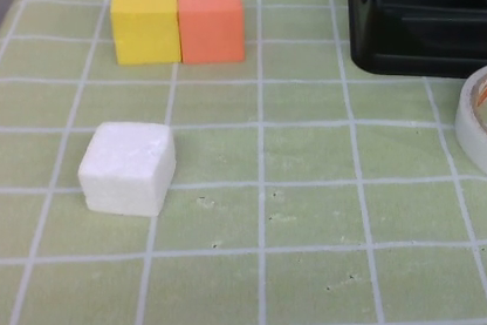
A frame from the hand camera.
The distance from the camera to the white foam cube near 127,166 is 32.8 cm.
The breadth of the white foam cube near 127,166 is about 4.4 cm.
